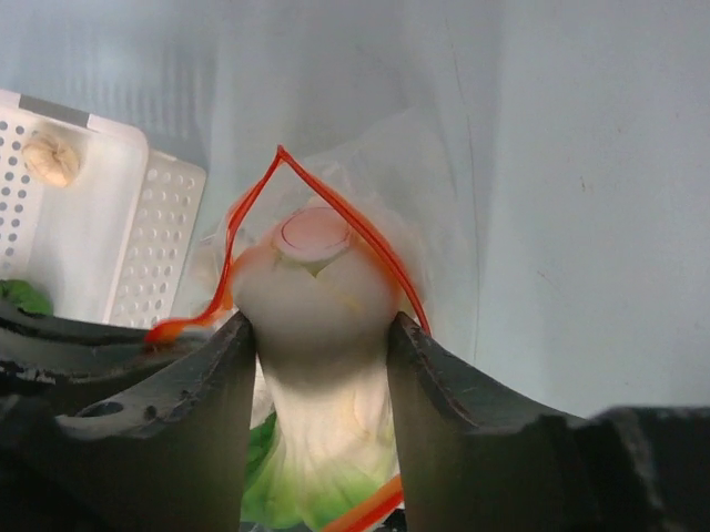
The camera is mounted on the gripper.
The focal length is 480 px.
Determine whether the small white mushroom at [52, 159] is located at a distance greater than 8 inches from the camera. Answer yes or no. Yes.
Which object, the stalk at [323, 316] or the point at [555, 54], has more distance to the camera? The point at [555, 54].
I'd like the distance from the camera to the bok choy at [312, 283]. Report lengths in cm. 13.2 centimeters.
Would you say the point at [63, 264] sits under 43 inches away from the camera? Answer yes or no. Yes.
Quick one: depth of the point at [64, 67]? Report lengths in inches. 18.1 inches.
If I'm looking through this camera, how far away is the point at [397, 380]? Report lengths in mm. 132 millimeters.
